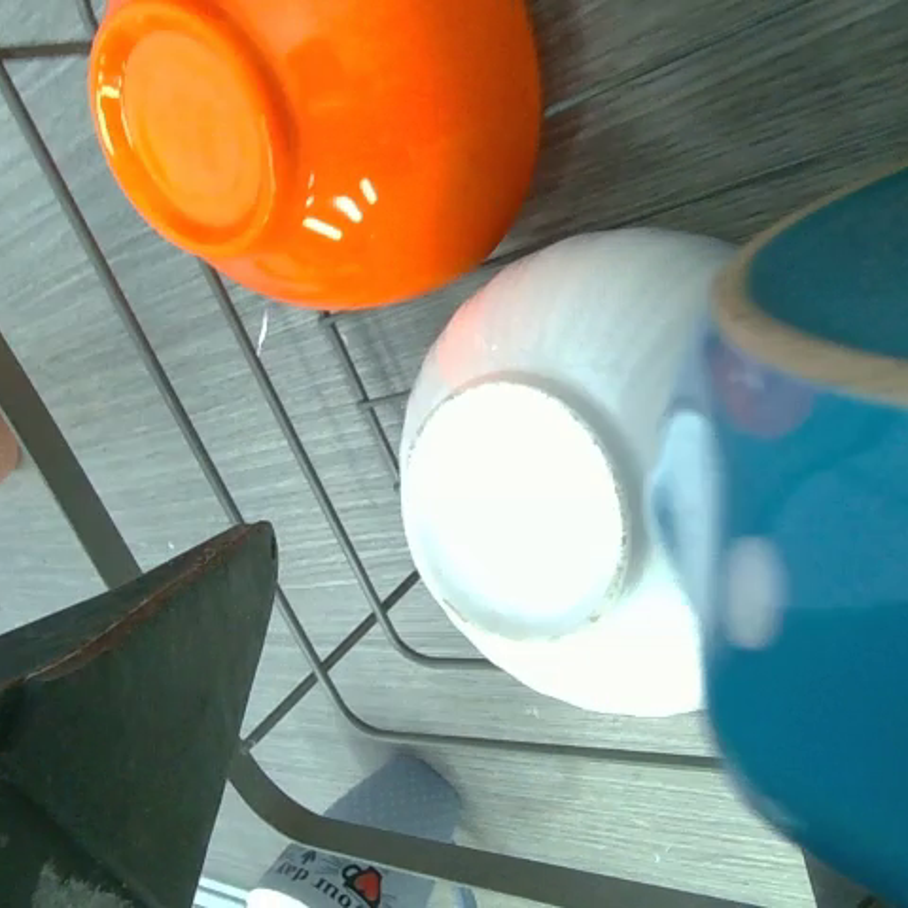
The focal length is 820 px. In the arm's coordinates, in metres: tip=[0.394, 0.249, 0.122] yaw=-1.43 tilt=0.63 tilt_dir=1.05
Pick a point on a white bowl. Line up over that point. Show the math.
White bowl: pixel (551, 367)
Going straight down, the gripper lands at: (529, 522)
Offset right in the picture ≈ -0.004 m
Offset up in the picture ≈ 0.026 m
Picture right, in the arm's axes = (cos(yaw), sin(yaw)) = (cos(-1.43), sin(-1.43)) = (0.140, -0.990)
Picture up, in the arm's axes = (-sin(yaw), cos(yaw)) = (0.990, 0.140)
Move = offset right · picture right + offset up · picture up = -0.004 · (0.140, -0.990) + 0.026 · (0.990, 0.140) = (0.025, 0.008) m
Target = tip + move = (0.394, 0.249) + (0.025, 0.008) = (0.419, 0.257) m
Length of the move = √(0.025² + 0.008²) = 0.026 m
Already lined up (within 0.02 m)? 0.026 ≥ 0.02, so no
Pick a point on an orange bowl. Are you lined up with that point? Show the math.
Orange bowl: pixel (322, 123)
Going straight down, the gripper lands at: (529, 522)
Offset right in the picture ≈ -0.057 m
Offset up in the picture ≈ 0.067 m
Picture right, in the arm's axes = (cos(yaw), sin(yaw)) = (cos(-1.43), sin(-1.43)) = (0.140, -0.990)
Picture up, in the arm's axes = (-sin(yaw), cos(yaw)) = (0.990, 0.140)
Move = offset right · picture right + offset up · picture up = -0.057 · (0.140, -0.990) + 0.067 · (0.990, 0.140) = (0.058, 0.066) m
Target = tip + move = (0.394, 0.249) + (0.058, 0.066) = (0.452, 0.315) m
Length of the move = √(0.058² + 0.066²) = 0.088 m
Lined up (within 0.02 m)? 0.088 ≥ 0.02, so no
